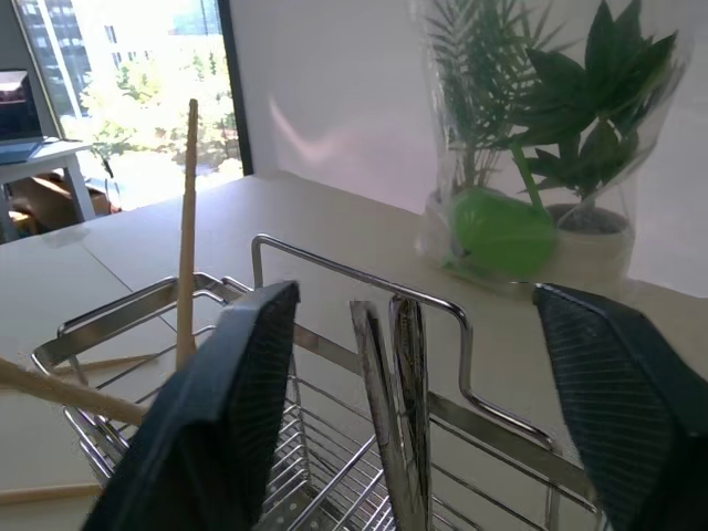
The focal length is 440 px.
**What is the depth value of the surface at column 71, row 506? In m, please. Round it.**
0.27m

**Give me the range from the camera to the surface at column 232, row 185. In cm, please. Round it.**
83cm

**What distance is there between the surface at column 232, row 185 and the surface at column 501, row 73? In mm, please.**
576mm

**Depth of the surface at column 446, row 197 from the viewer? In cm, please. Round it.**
46cm

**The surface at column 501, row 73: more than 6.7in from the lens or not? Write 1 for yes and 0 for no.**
1

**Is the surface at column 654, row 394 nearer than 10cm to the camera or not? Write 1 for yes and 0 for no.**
1

